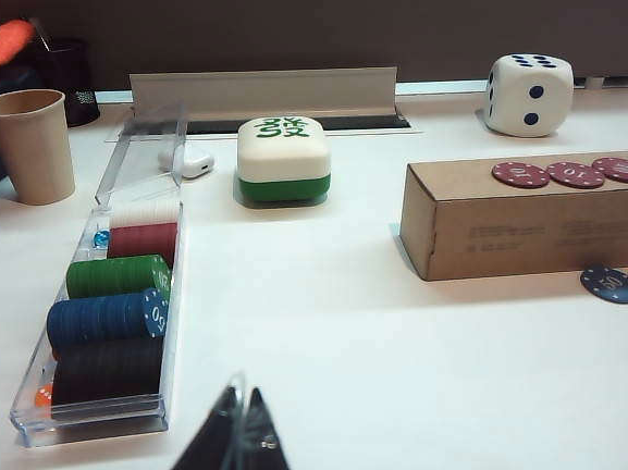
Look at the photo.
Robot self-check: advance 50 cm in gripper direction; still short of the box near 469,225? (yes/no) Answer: no
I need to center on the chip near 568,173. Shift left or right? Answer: right
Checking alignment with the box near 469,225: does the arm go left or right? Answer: right
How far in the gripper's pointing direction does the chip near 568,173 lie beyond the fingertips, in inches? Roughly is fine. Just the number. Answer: 10
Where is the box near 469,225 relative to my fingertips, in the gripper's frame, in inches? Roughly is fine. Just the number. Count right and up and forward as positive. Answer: (5, -4, 9)
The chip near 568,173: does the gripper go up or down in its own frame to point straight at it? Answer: down
